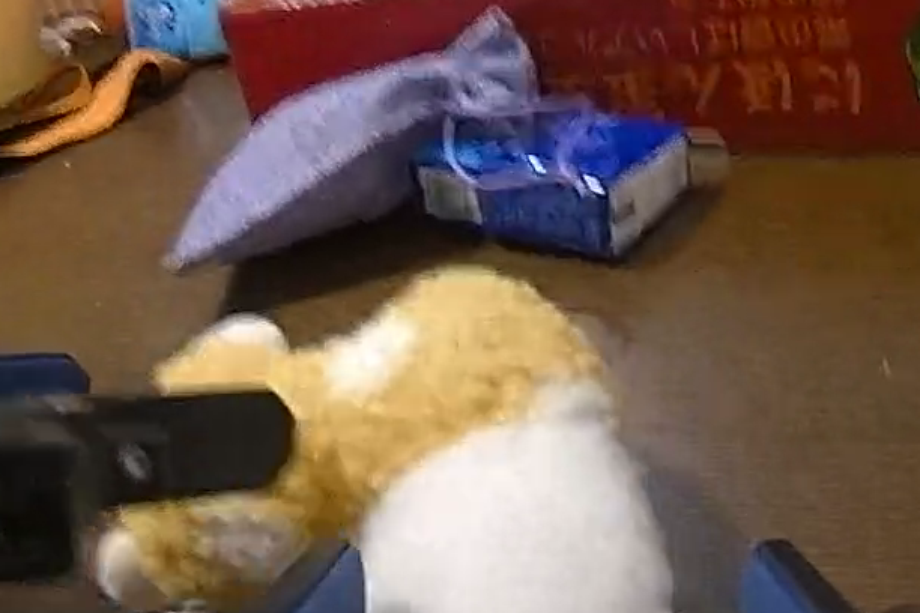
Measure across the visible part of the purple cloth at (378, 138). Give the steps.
True size: about 12.3 cm
Opposite edges: (187, 222), (535, 70)
Size in the image = sqrt((535 - 187)^2 + (222 - 70)^2) = 380 px
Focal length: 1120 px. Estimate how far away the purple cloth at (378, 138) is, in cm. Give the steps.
Depth = focal length * true size / size in the image = 1120 * 12.3 / 380 = 36.3 cm
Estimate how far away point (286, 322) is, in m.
0.339
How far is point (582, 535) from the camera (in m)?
0.153
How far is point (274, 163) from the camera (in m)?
0.346
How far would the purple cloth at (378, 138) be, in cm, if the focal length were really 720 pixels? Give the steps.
Depth = focal length * true size / size in the image = 720 * 12.3 / 380 = 23.3 cm
